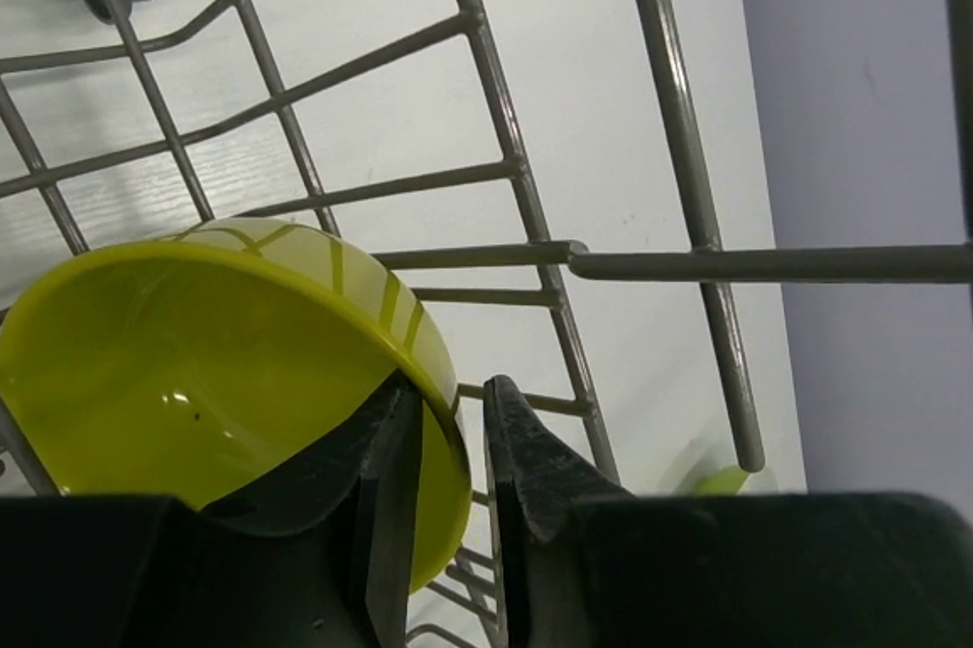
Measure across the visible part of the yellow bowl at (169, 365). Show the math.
Real size ≈ 9.6 cm
Edge pixels: (10, 310), (459, 436)
Apparent size = sqrt((459 - 10)^2 + (436 - 310)^2) = 466 px
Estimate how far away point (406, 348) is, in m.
0.13
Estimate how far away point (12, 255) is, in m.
0.20
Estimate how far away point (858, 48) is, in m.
0.55
